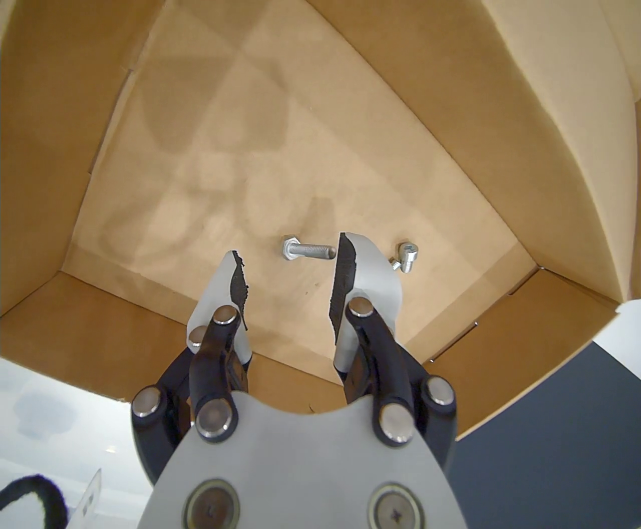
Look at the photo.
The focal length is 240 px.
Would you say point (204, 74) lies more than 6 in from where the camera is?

No

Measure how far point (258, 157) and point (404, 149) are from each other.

About 8.6 cm

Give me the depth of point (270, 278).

About 17.0 cm

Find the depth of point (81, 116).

About 9.8 cm

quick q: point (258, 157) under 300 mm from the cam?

Yes

